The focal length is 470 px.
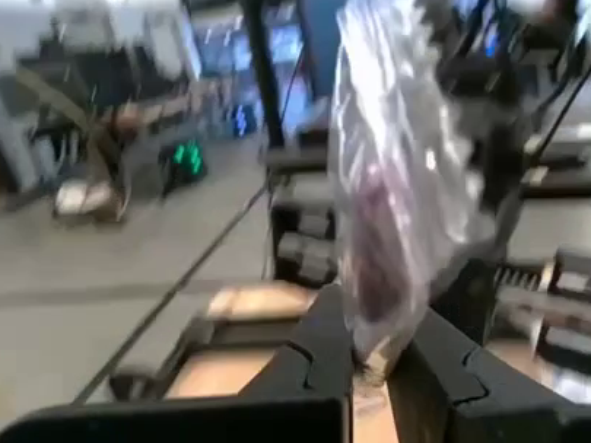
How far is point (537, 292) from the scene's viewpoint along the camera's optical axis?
0.210 m

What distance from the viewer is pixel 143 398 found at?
23.05 inches

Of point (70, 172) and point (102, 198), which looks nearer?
point (102, 198)

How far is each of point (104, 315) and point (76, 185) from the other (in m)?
2.323

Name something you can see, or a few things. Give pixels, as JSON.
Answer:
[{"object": "clear plastic bag", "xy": [400, 193]}]

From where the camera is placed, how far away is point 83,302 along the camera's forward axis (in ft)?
9.744

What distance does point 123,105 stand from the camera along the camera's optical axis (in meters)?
4.795

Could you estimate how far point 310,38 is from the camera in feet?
2.915

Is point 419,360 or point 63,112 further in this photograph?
point 63,112

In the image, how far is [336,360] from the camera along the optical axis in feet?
0.229

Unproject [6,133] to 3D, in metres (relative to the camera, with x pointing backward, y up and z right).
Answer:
(-4.877, 0.885, -2.886)

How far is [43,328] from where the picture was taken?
275.4 centimetres

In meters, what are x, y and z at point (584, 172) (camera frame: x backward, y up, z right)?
(-0.829, 0.089, 0.529)

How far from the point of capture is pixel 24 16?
198.94 inches

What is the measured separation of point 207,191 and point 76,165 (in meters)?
1.303

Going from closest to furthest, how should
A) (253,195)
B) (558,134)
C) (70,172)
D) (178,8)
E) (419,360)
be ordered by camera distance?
1. (419,360)
2. (558,134)
3. (253,195)
4. (70,172)
5. (178,8)

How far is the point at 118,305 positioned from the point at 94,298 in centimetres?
25.5

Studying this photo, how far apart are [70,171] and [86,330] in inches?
104.25
